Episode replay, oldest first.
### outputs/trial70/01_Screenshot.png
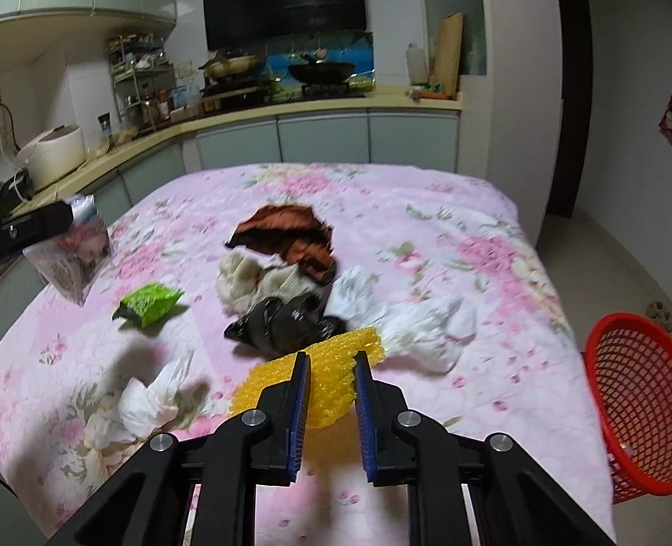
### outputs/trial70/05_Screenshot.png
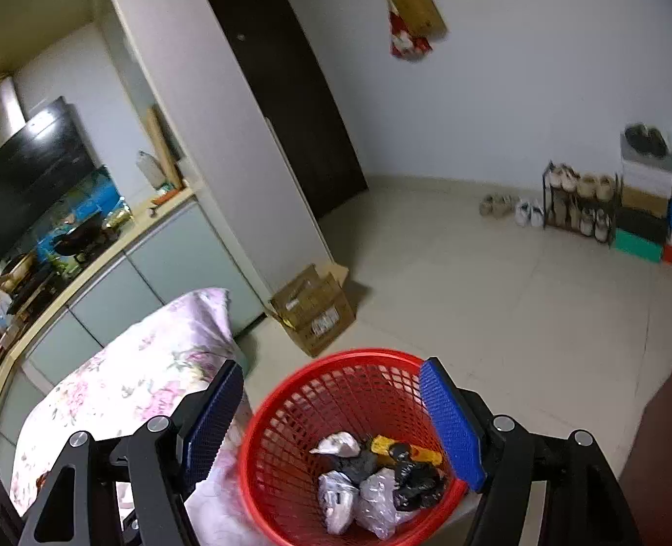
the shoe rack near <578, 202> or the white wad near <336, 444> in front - The white wad.
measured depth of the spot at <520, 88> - 43.6 in.
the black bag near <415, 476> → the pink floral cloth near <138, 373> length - 16.0 in.
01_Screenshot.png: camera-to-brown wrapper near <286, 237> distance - 8.5 in.
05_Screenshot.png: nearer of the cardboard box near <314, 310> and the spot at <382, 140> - The cardboard box near <314, 310>.
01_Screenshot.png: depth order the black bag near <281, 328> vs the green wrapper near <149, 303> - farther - The green wrapper.
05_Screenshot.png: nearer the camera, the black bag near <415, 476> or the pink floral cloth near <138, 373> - The black bag.
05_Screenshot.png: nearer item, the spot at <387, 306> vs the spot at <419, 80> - The spot at <387, 306>.
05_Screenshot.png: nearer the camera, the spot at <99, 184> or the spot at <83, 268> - The spot at <83, 268>.
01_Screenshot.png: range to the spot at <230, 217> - 15.5 in.
